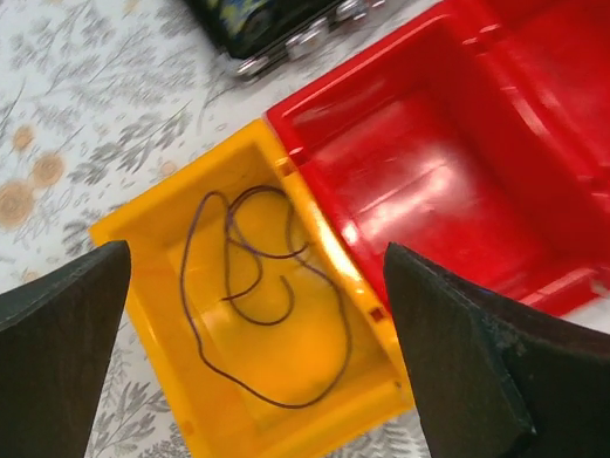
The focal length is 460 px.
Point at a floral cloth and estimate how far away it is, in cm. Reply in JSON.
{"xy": [61, 83], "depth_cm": 38.3}
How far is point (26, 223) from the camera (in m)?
0.365
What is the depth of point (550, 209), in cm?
25.0
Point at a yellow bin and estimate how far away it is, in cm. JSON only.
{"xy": [235, 433], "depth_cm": 26.5}
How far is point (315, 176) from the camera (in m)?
0.245
